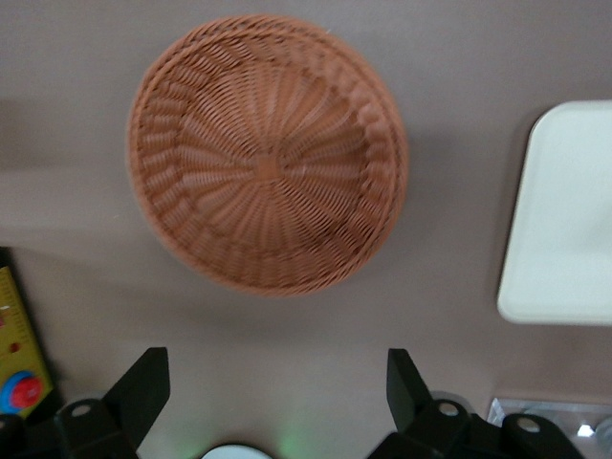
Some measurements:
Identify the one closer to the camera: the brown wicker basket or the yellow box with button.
the brown wicker basket
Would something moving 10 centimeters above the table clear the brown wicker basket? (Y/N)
Y
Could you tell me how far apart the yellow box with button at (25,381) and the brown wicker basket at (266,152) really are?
48.8 centimeters
